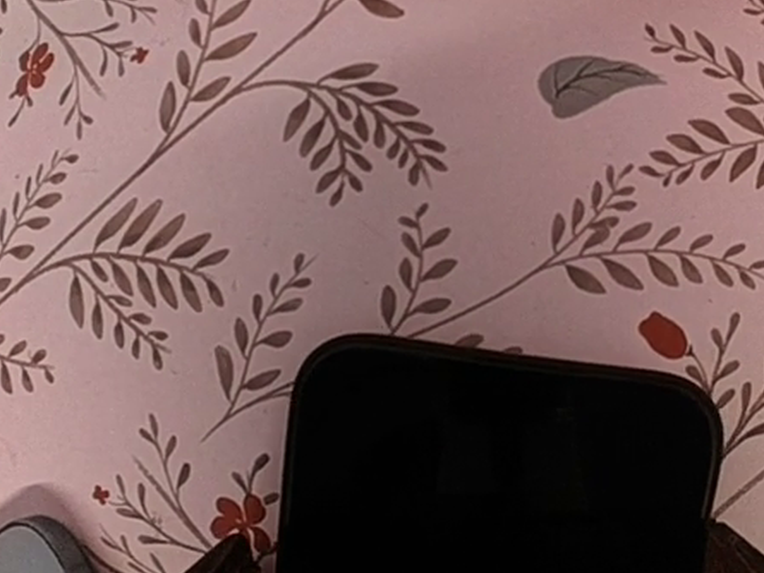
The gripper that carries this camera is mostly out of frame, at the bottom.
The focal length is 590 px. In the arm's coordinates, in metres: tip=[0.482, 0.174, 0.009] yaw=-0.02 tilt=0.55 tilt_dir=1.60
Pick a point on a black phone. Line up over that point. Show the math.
Black phone: at (493, 524)
Going straight down, the gripper lands at: (475, 566)
Offset right in the picture: about 0.004 m
Offset up in the picture: about 0.008 m
Picture right, in the arm's axes = (cos(yaw), sin(yaw)) = (cos(-0.02), sin(-0.02)) = (1.000, -0.020)
Picture up, in the arm's axes = (-sin(yaw), cos(yaw)) = (0.020, 1.000)
Move = offset right * picture right + offset up * picture up = 0.004 * (1.000, -0.020) + 0.008 * (0.020, 1.000) = (0.004, 0.008) m
Target = tip + move = (0.482, 0.174) + (0.004, 0.008) = (0.486, 0.182) m
Distance to move = sqrt(0.004^2 + 0.008^2) = 0.009 m
Already lined up (within 0.02 m)? 0.009 < 0.02, so yes
